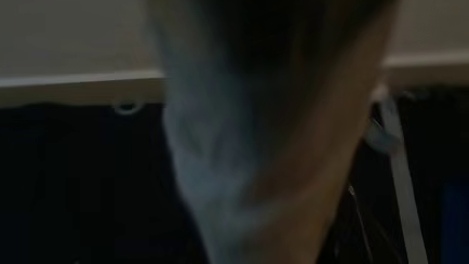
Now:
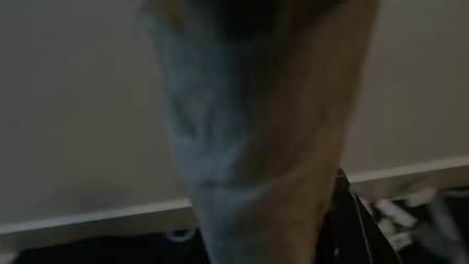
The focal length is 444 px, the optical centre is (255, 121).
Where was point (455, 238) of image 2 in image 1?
[398, 137]
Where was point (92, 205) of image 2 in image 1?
[34, 67]
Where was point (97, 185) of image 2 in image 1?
[36, 44]
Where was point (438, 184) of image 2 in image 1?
[390, 82]
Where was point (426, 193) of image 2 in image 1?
[378, 90]
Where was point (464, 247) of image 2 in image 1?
[406, 146]
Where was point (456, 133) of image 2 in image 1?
[411, 26]
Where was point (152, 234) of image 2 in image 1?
[100, 106]
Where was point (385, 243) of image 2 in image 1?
on the gripper
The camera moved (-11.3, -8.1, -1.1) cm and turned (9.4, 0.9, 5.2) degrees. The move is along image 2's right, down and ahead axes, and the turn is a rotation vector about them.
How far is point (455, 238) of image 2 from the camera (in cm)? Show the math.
Same point in image 1: (398, 137)
Lens distortion: small
Without the rotation = (398, 137) rotated by (-9.4, -0.9, -5.2) degrees = (397, 198)
Shift in x = 397 - 455 = -58 px
Pixels from centre = 397 - 255 = 142 px
Depth = (focal length * move right - pixels from centre * move ahead) / shift = (444 * (-11.3) - 142 * (-1.1)) / (-58) = (-5017.2 - (-156.2)) / (-58) = -4861 / (-58) = 83.8 cm
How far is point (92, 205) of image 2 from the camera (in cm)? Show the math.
Same point in image 1: (34, 67)
Lens distortion: small
Without the rotation = (34, 67) rotated by (-9.4, -0.9, -5.2) degrees = (25, 161)
Shift in x = 25 - 92 = -67 px
Pixels from centre = 25 - 255 = -230 px
Depth = (focal length * move right - pixels from centre * move ahead) / shift = (444 * (-11.3) - (-230) * (-1.1)) / (-67) = (-5017.2 - 253) / (-67) = -5270.2 / (-67) = 78.7 cm
